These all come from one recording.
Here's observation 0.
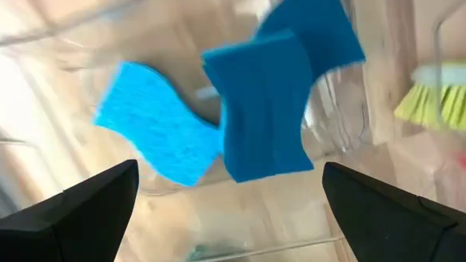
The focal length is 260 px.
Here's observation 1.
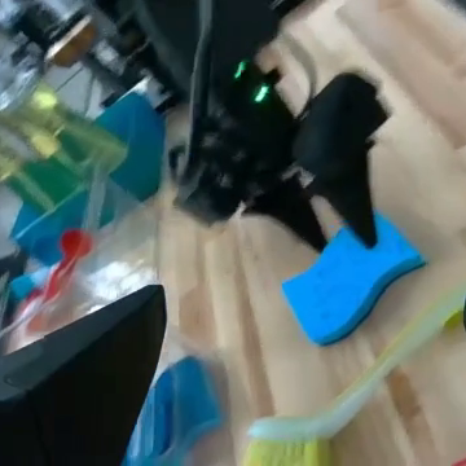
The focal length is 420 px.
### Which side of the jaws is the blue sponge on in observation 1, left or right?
Right.

